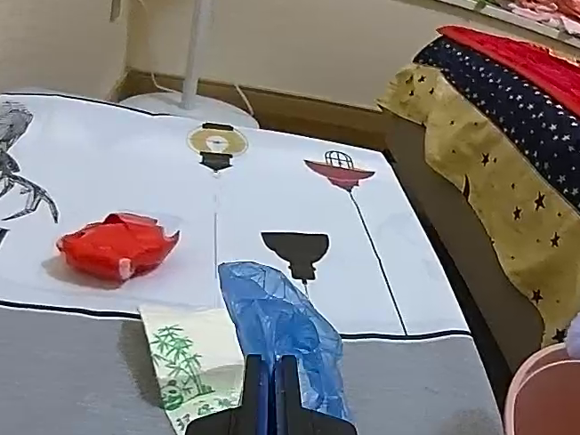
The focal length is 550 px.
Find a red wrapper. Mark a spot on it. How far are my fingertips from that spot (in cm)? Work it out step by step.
Where the fingertips would meet: pixel (271, 377), depth ≈ 13.1 cm
Red wrapper: pixel (126, 245), depth ≈ 36.4 cm
Forward = object depth − fingertip depth = 36.4 − 13.1 = 23.3 cm
Right of the fingertips ≈ -9.8 cm
Down from the fingertips ≈ -2.7 cm
Straight-line distance = √(forward² + right² + down²) = √(23.3² + (-9.8)² + (-2.7)²) = 25.4 cm
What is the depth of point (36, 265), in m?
0.36
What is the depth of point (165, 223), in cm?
44.2
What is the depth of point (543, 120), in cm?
67.8
